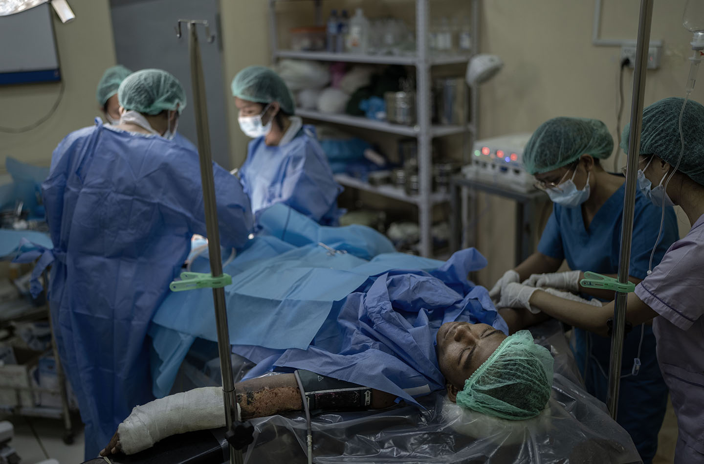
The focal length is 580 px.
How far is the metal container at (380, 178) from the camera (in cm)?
355.5
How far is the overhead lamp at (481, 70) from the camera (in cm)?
278.9
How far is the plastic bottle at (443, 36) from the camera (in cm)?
312.5
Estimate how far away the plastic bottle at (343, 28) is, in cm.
355.9
